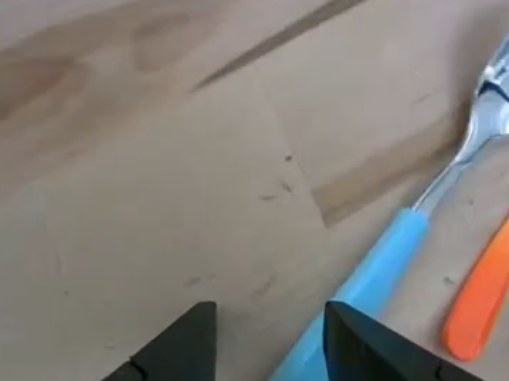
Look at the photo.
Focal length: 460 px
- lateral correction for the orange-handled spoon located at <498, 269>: right
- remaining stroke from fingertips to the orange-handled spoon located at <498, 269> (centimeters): 2.2
